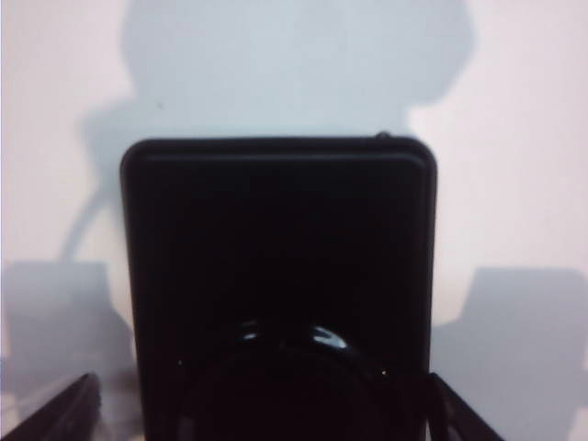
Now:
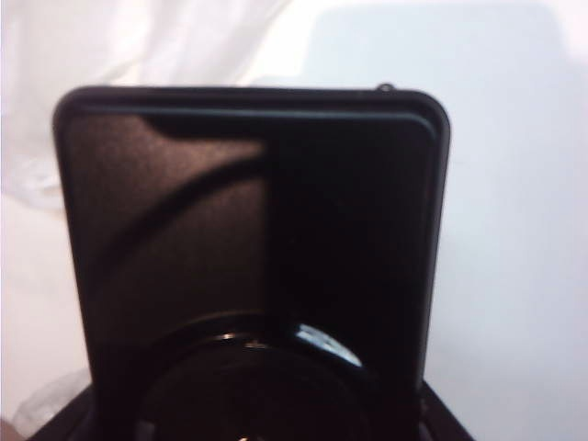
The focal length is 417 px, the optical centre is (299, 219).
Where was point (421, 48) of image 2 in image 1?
out of view
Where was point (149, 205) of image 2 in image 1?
moved
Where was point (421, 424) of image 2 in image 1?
on the gripper
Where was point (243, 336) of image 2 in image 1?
moved
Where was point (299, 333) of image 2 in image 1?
moved
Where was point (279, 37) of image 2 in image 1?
out of view
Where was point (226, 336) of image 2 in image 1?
moved
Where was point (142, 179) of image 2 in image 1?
moved
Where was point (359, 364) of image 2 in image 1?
moved
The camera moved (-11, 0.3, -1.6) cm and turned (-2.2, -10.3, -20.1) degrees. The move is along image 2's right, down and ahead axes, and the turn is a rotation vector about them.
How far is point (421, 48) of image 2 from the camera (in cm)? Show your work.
Match in image 1: out of view, so can't triangulate
Depth ≈ 13.8 cm
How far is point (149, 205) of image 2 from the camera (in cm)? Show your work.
Match in image 1: it moved, so can't triangulate
Depth ≈ 7.3 cm
